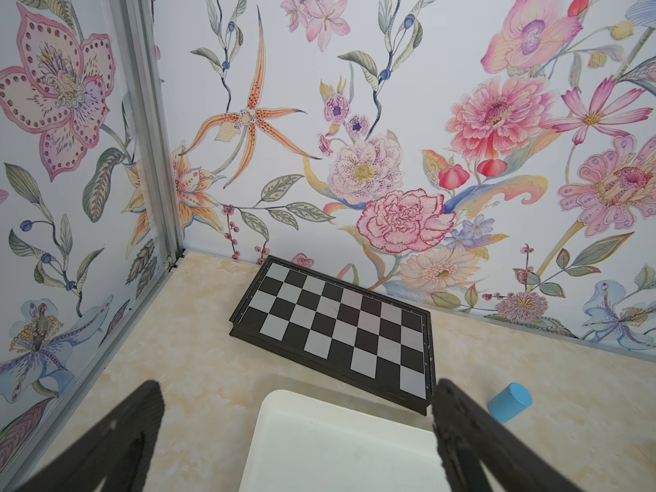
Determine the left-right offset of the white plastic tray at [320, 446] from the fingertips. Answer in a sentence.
The arm's lateral step to align the jaws with the white plastic tray is 27 millimetres to the right.
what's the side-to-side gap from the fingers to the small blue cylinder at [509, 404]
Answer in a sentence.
The left/right gap between the gripper fingers and the small blue cylinder at [509, 404] measures 294 millimetres to the right.
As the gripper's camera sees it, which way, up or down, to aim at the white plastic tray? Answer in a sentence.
In this camera frame, the fingers aim at the white plastic tray once they move down.
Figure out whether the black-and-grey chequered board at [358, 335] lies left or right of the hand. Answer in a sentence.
With the gripper as reference, the black-and-grey chequered board sits to the right.
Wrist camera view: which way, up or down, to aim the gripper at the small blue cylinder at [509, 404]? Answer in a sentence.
To face the small blue cylinder at [509, 404] head-on, the arm should shift in its camera frame down.
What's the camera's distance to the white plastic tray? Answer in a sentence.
Looking through the camera, the white plastic tray is about 348 millimetres away.
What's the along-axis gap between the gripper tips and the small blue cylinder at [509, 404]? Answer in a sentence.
To be level with the small blue cylinder at [509, 404], the gripper must still advance 185 millimetres.
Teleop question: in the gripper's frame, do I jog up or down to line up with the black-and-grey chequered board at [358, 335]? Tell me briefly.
The gripper should go down.
